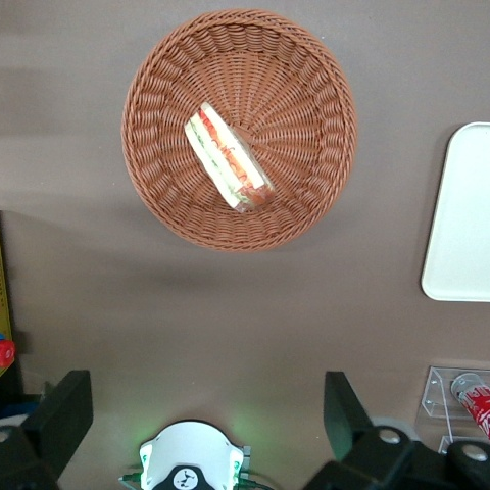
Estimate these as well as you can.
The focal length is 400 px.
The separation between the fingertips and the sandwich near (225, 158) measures 34.0 cm.
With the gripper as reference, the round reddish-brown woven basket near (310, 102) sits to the right.
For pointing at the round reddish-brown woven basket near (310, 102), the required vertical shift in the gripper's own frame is up.
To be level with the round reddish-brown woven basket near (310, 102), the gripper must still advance 38.9 cm.
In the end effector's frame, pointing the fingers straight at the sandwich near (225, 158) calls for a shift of 0.4 cm to the left and 10.8 cm up.
